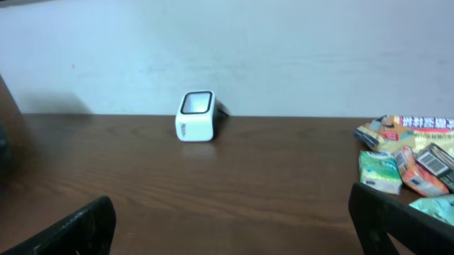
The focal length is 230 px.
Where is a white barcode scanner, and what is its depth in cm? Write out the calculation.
Position in the image: (197, 110)
Endpoints: (176, 116), (214, 116)
Span in pixels = 214 - 176 = 38 px
True span ≈ 9.0 cm
Depth = focal length × true span / span in pixels = 230 × 9.0 / 38 = 54.5 cm
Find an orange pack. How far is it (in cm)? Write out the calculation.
Position in the image: (418, 179)
Endpoints: (407, 185), (424, 170)
Span in pixels = √((424 - 407)² + (185 - 170)²) = 23 px
True span ≈ 3.3 cm
Depth = focal length × true span / span in pixels = 230 × 3.3 / 23 = 33.0 cm
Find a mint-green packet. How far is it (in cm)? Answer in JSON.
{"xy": [379, 171], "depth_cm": 35.6}
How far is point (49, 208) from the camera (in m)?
0.401
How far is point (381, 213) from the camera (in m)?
0.072
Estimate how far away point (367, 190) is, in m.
0.082
